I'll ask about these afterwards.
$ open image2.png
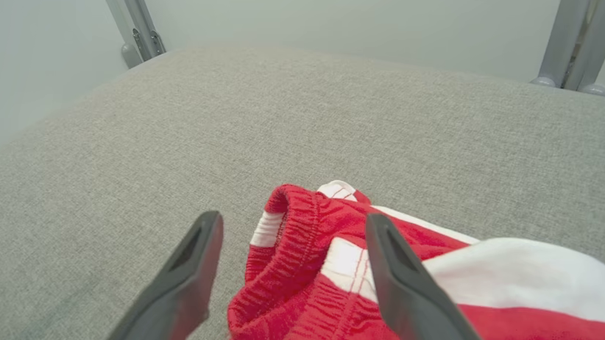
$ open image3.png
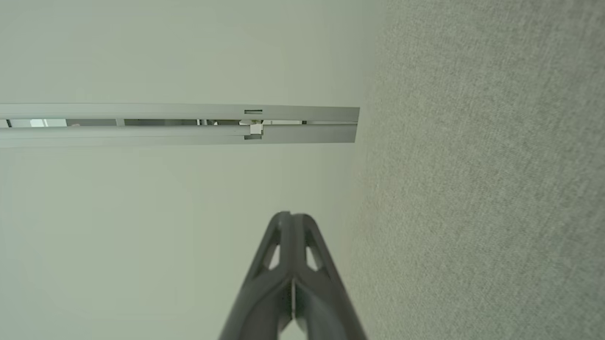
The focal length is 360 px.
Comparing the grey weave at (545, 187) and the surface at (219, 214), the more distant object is the surface at (219, 214).
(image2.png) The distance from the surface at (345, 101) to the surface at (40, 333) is two hundred eighty-eight millimetres.
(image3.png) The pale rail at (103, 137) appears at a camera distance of five hundred ninety-one millimetres.
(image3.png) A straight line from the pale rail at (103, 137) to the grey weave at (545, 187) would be six hundred fifteen millimetres long.
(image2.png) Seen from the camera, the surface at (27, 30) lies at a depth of seven hundred seventy-five millimetres.
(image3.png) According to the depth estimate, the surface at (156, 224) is six hundred seventy-eight millimetres from the camera.
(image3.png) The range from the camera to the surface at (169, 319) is seven hundred eighty-six millimetres.
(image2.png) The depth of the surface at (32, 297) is two hundred twenty-five millimetres.
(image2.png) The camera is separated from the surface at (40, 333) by two hundred six millimetres.
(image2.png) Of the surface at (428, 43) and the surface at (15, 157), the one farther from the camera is the surface at (428, 43).
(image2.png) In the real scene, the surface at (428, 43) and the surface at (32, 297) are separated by six hundred fifty-four millimetres, point to point.
